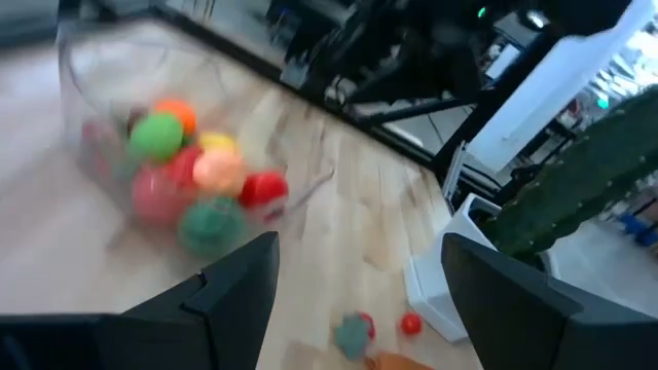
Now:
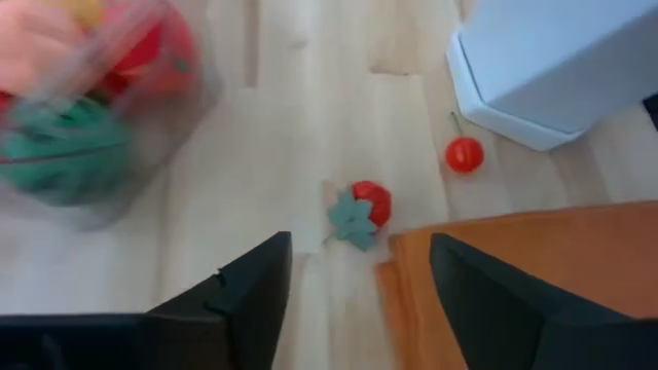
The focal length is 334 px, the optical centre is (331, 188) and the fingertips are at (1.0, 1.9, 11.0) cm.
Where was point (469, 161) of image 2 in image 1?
[414, 327]
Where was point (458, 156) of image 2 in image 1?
[408, 323]
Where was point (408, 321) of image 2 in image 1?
out of view
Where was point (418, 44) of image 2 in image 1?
[389, 257]
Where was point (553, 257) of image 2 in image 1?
out of view
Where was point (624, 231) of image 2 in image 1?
out of view
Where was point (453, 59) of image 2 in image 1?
[408, 271]
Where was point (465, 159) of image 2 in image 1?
[412, 326]
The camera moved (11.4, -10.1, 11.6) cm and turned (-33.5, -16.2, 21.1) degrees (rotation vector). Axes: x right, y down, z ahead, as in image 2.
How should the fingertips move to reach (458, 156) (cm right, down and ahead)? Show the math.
In image 1: (408, 323)
Lens distortion: small
Without the rotation = (408, 323) rotated by (33.5, 16.2, -21.1) degrees = (525, 68)
Disparity in y = 68 - 156 = -88 px
Pixels from centre = 68 - 188 = -120 px
Depth = (focal length * move down - pixels from centre * move ahead) / disparity = (334 * (-10.1) - (-120) * 11.6) / (-88) = (-3373.4 - (-1392)) / (-88) = -1981.4 / (-88) = 22.5 cm
Right of the camera = (x - centre x) * depth / focal length = (458 - 331) * 22.5 / 334 = 8.6 cm
Down from the camera = (y - centre y) * depth / focal length = (156 - 188) * 22.5 / 334 = -2.2 cm
Offset = (right, down, depth) - fingertips = (8.6, -2.2, 22.5) - (1.0, 1.9, 11.0) = (7.6, -4.1, 11.5) cm
Between the fingers? no
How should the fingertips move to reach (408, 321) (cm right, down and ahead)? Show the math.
In image 1: out of view, so can't triangulate
Estimated depth ~ 18.7 cm
Right of the camera = (x - centre x) * depth / focal length = (408 - 331) * 18.7 / 334 = 4.3 cm
Down from the camera = (y - centre y) * depth / focal length = (321 - 188) * 18.7 / 334 = 7.4 cm
Offset = (right, down, depth) - fingertips = (4.3, 7.4, 18.7) - (1.0, 1.9, 11.0) = (3.3, 5.5, 7.7) cm
Between the fingers? no
